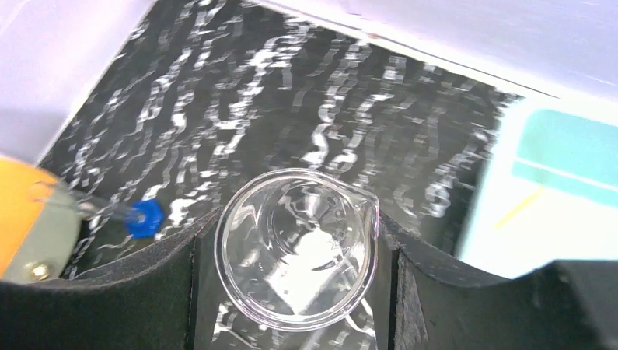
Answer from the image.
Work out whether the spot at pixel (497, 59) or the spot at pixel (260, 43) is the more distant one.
The spot at pixel (260, 43) is deeper.

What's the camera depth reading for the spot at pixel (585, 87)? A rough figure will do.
Roughly 41 centimetres from the viewpoint.

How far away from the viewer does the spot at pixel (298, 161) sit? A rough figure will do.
47 centimetres from the camera.

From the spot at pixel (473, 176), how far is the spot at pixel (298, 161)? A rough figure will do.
Close to 23 centimetres.

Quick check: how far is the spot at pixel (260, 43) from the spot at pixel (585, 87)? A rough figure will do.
Straight line: 45 centimetres.

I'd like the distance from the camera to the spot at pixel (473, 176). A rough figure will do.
It's about 42 centimetres away.

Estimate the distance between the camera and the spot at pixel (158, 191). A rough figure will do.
Close to 49 centimetres.

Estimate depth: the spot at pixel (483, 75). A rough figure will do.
Around 46 centimetres.

